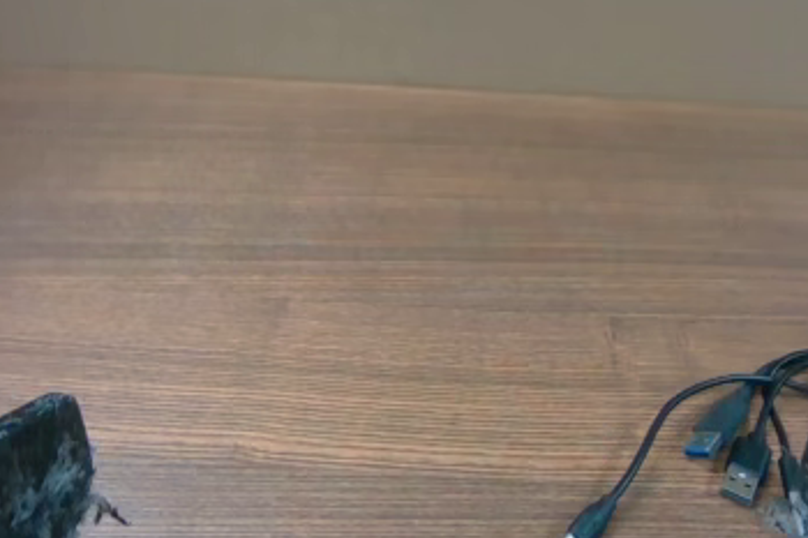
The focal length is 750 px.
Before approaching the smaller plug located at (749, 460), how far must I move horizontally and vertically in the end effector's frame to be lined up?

0.119 meters to the right and 0.163 meters down

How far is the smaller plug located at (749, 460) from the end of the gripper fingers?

roughly 0.251 meters

